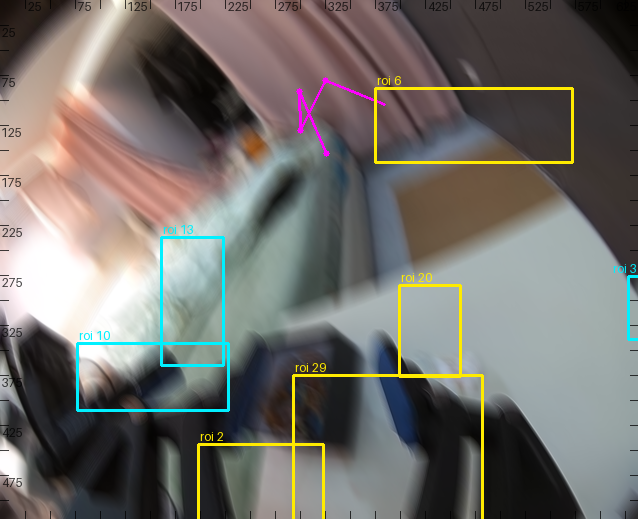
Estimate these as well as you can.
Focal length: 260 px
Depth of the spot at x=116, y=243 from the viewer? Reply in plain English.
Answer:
I'd estimate 1773 millimetres.
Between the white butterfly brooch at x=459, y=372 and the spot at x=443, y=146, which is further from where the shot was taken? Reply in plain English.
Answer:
The more distant is the spot at x=443, y=146.
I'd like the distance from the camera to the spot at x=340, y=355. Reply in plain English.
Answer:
230 millimetres, roughly.
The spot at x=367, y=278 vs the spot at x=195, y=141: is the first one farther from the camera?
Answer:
no
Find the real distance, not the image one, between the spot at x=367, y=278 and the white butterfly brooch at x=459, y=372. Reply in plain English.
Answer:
Somewhere around 608 millimetres.
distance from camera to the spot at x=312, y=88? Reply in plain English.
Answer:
The depth is 1216 millimetres.
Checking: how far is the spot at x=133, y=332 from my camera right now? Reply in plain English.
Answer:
I'd say 897 millimetres.
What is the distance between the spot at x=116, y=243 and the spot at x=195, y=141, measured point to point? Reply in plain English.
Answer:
It comes to 1215 millimetres.
